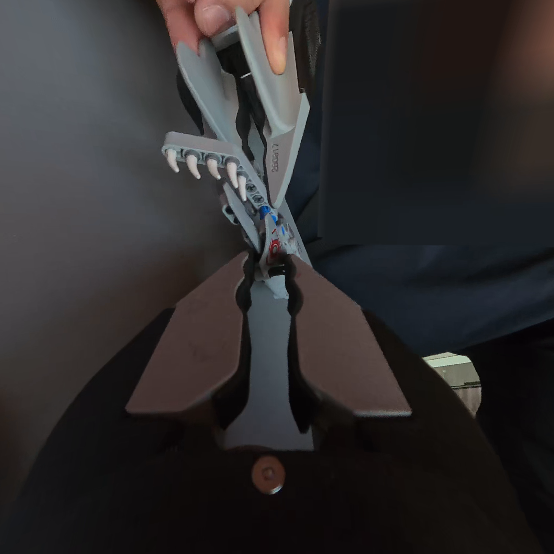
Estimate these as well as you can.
Nearer to camera: the grey lego model at [203, 160], or pixel [307, 429]?
the grey lego model at [203, 160]
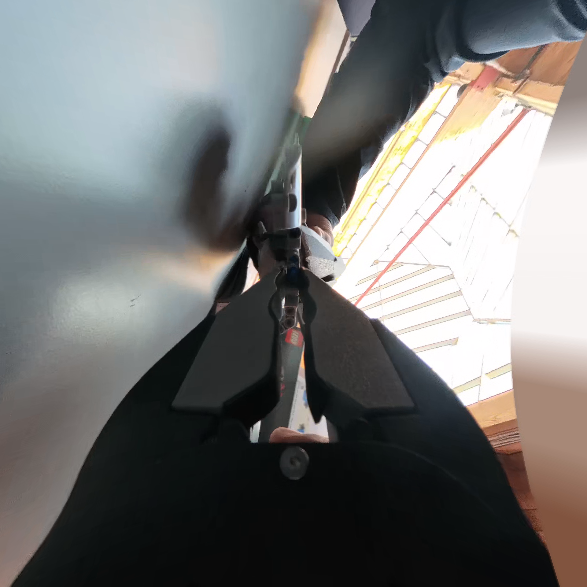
Nearer to camera: the dark sleeve at [381, 111], or pixel [457, 406]?
pixel [457, 406]
